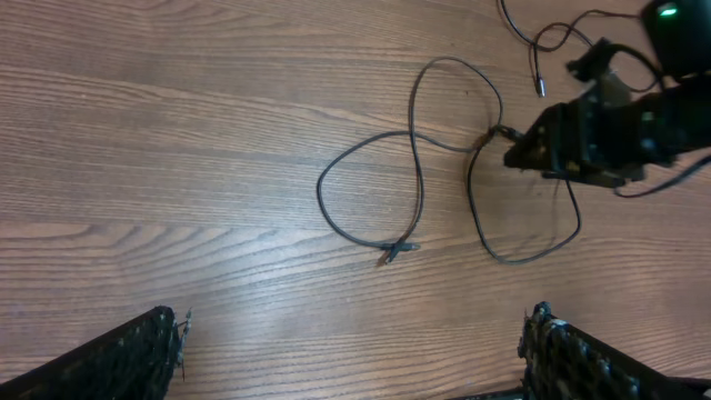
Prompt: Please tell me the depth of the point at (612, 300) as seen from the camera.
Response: Roughly 22.3 in

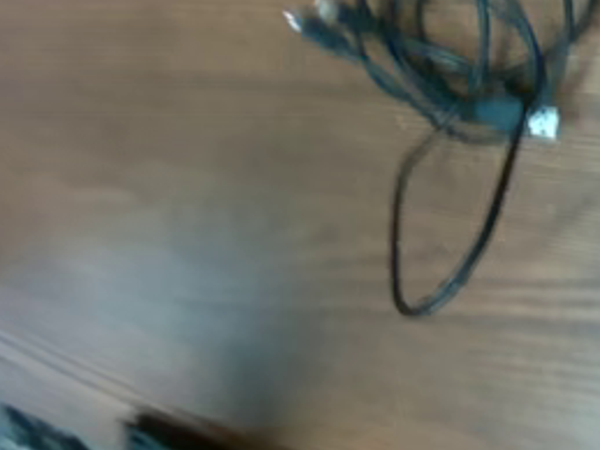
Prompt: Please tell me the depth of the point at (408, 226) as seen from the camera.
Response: Roughly 17.2 in

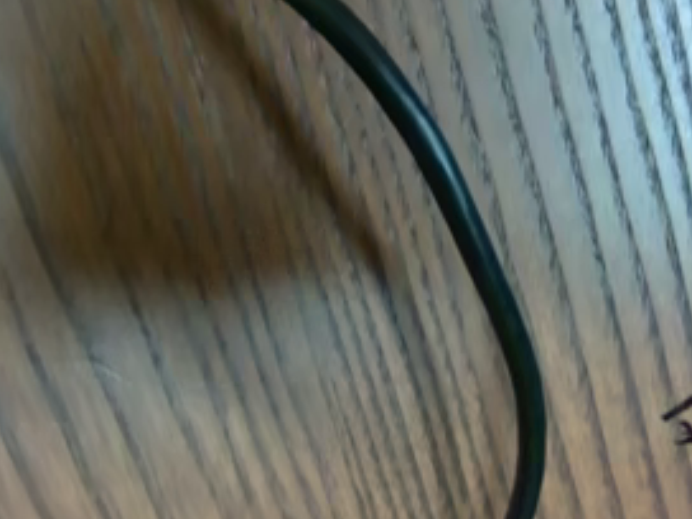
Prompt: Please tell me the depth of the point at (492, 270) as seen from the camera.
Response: Roughly 5.9 in

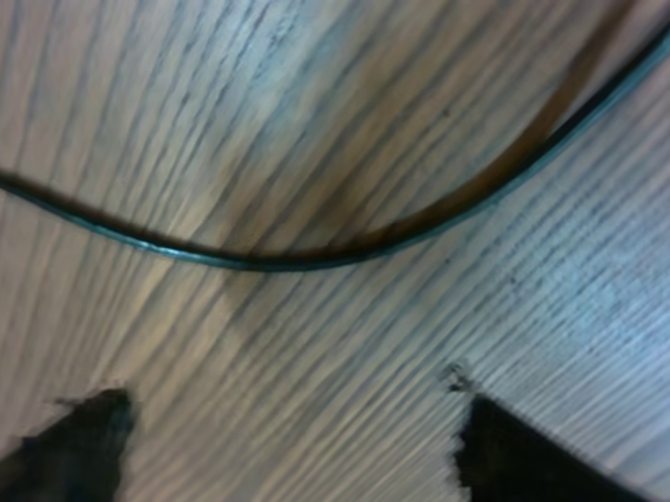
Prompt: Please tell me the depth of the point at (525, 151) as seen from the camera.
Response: Roughly 4.9 in

